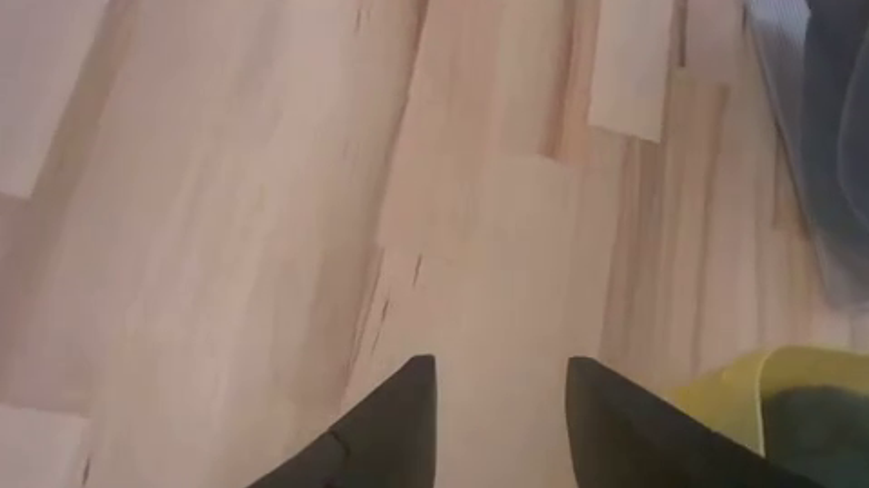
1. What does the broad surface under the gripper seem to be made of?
It seems to be made of wood.
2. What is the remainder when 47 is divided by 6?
5
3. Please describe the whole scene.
A gripper with two dark fingers points at a pale wooden surface with visible grain and joined planks. Part of a yellow container with a dark inside shows at the lower right. Something grey-blue is partly in view at the upper right.
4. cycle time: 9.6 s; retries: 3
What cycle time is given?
9.6 s
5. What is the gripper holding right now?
Nothing, it's empty.
6. How should I move — left/right, up/down — so the gripper aims at the yellow bin seen at x=730, y=396?
right by 0.098 m; down by 0.068 m
7. How deep is the yellow bin seen at x=730, y=396 relative to the fingertips, in the gripper's pointing direction?
0.104 m
